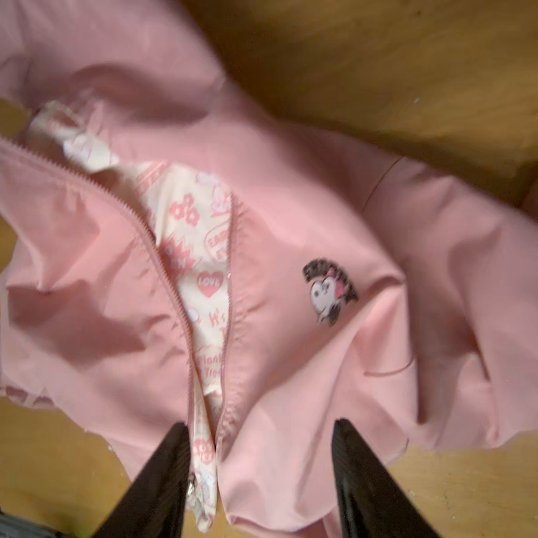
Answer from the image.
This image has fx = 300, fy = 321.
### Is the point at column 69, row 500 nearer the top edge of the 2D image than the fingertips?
No.

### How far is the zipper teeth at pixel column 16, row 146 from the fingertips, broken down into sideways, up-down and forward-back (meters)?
0.182 m to the left, 0.060 m up and 0.186 m forward, gripper frame.

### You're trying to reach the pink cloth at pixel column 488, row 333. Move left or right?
From what I can see, right.

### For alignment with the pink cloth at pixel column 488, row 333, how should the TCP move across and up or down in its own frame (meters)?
To center the pink cloth at pixel column 488, row 333 on the tool axis, the gripper moves 0.139 m to the right and 0.025 m down.

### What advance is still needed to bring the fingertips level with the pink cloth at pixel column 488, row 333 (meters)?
0.079 m.

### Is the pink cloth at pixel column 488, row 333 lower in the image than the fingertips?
No.

